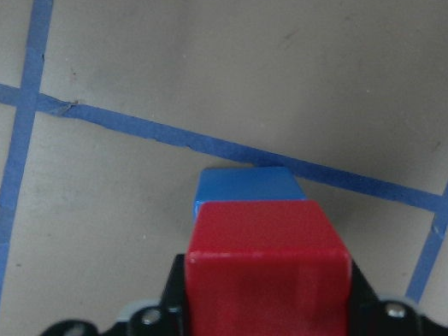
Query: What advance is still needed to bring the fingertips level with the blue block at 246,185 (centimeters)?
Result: 3.3 centimeters
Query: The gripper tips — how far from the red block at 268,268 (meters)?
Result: 0.037 meters
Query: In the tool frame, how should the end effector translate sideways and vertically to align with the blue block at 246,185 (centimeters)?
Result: 0.5 centimeters to the left / 2.8 centimeters up
